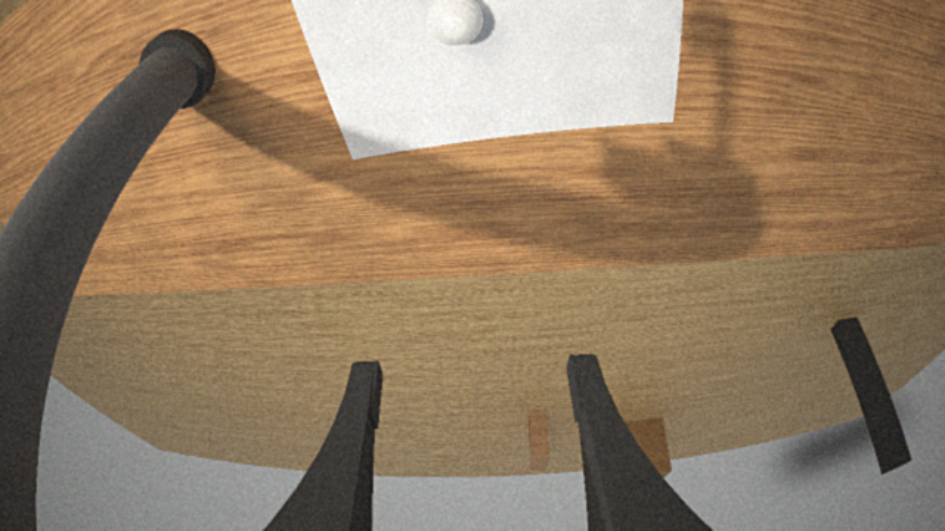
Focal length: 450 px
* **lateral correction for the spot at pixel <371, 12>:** Left
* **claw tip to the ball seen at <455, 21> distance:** 29.9 centimeters
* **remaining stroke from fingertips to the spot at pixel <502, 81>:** 34.8 centimeters
